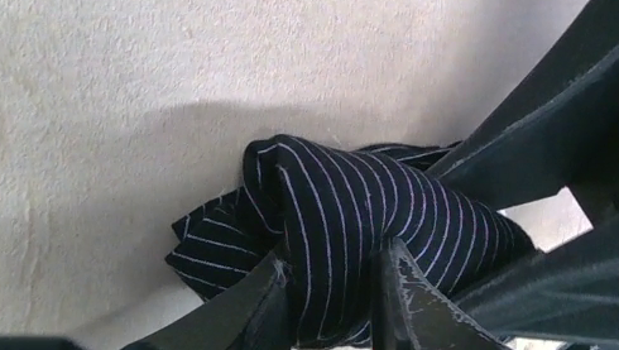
The depth of the surface at (390,215) is 14.4 cm.
In this photo, of the surface at (249,330) and the surface at (65,48), the one closer to the camera is the surface at (249,330).
The depth gap between the surface at (542,154) and the farther surface at (533,25) is 5.9 cm.
The surface at (407,82) has a depth from the camera of 19.0 cm.
The distance from the camera to the surface at (457,138) is 21.2 cm.
